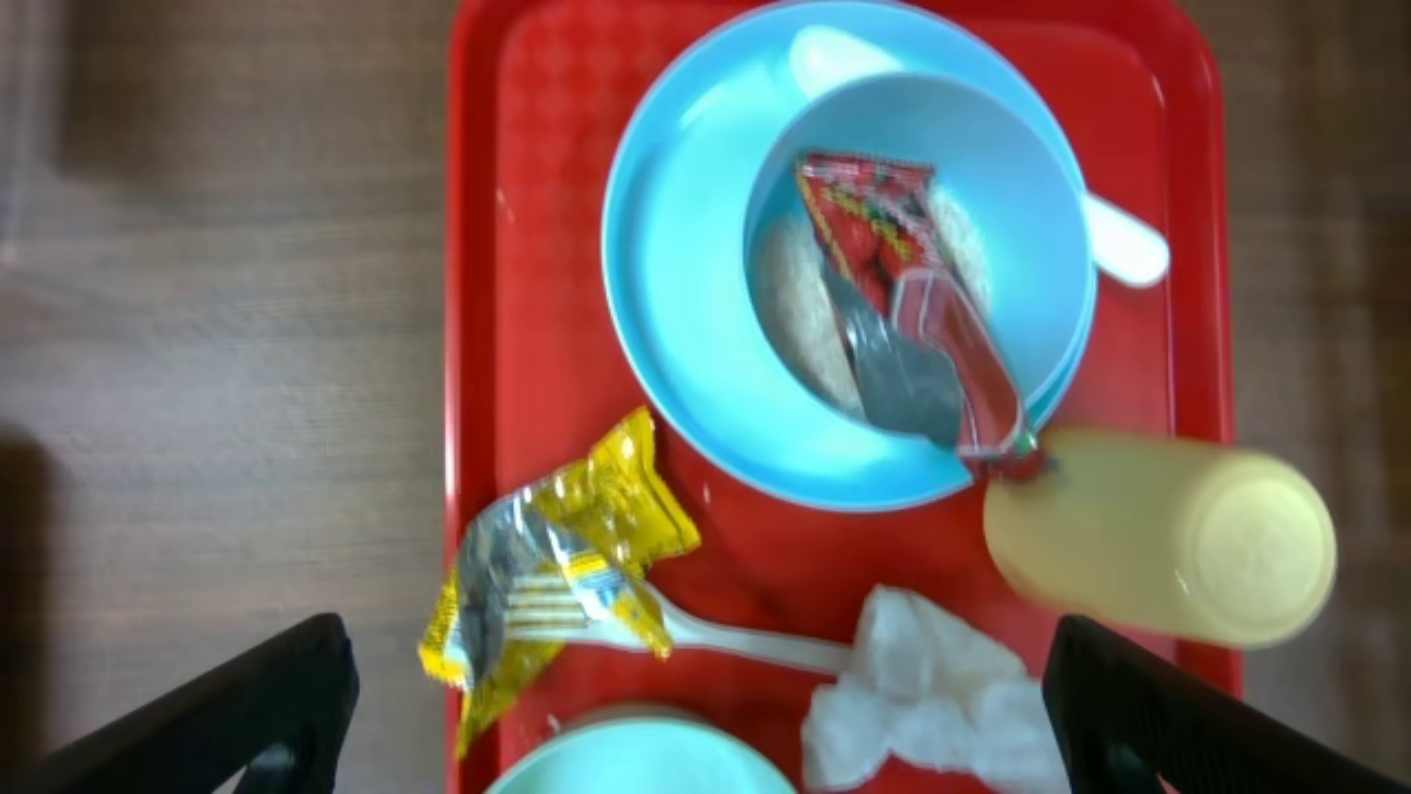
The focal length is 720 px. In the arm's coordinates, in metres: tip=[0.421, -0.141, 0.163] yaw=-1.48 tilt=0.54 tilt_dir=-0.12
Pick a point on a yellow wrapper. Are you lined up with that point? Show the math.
Yellow wrapper: at (525, 532)
Spot straight below the gripper: (645, 524)
Gap right in the image ≈ -0.039 m
Gap up in the image ≈ 0.000 m
Image right, in the arm's axes = (cos(yaw), sin(yaw)) = (cos(-1.48), sin(-1.48)) = (0.091, -0.996)
Image up, in the arm's axes = (-sin(yaw), cos(yaw)) = (0.996, 0.091)
Move = gap right × image right + gap up × image up = -0.039 × (0.091, -0.996) + 0.000 × (0.996, 0.091) = (-0.004, 0.039) m
Target = tip + move = (0.421, -0.141) + (-0.004, 0.039) = (0.417, -0.102) m
Distance to move = √((-0.004)² + 0.039²) = 0.039 m
Lined up (within 0.02 m)? 0.039 ≥ 0.02, so no
